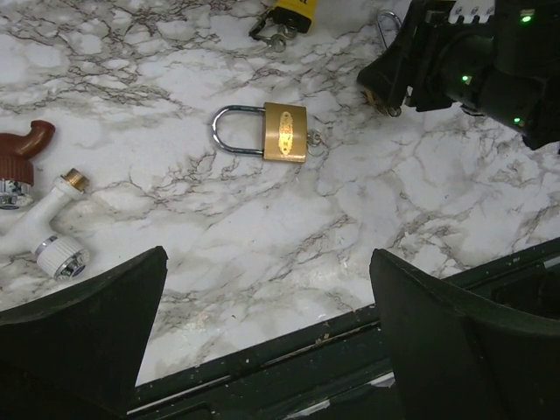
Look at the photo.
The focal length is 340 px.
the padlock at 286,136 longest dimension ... 127 millimetres.
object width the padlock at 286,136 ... 62 millimetres.
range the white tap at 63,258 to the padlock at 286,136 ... 256 millimetres.
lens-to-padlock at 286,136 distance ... 392 millimetres.
